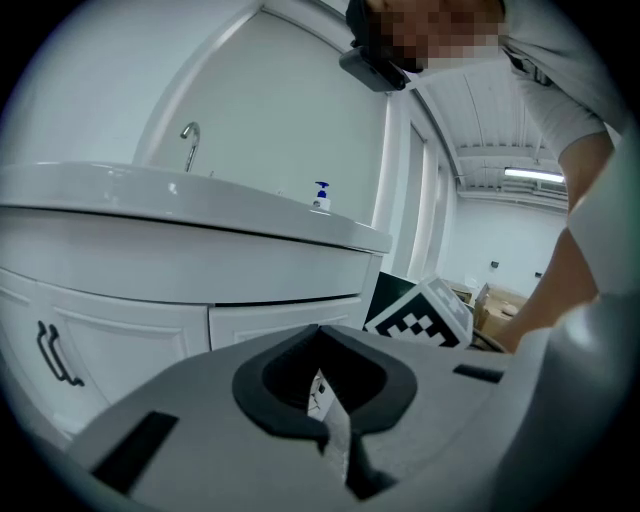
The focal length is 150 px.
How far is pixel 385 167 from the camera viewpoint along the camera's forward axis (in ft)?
4.11

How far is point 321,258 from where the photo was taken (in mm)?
237

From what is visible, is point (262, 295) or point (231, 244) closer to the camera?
point (231, 244)

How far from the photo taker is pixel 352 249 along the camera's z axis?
27.7 centimetres

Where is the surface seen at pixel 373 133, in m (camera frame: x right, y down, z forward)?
(0.518, -1.130, 1.152)

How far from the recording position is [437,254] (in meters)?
2.29

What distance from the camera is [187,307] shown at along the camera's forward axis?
142mm

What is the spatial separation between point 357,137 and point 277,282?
1375mm

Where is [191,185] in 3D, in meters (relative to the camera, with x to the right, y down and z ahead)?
(-0.120, -0.064, 0.110)

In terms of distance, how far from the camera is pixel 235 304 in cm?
18.2

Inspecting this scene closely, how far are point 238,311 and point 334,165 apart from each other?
1098 mm

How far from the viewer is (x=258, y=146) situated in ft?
2.25

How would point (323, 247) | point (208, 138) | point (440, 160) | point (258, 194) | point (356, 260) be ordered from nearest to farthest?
point (258, 194)
point (323, 247)
point (356, 260)
point (208, 138)
point (440, 160)

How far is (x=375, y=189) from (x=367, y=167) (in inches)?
8.52

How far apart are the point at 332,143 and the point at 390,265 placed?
1.17 m

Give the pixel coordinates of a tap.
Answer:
(185,131)

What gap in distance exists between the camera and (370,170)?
1.21 metres

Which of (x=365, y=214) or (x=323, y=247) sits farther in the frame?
(x=365, y=214)

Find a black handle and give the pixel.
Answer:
[55, 356]

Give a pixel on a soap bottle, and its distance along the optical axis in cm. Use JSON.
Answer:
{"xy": [322, 195], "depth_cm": 48.5}
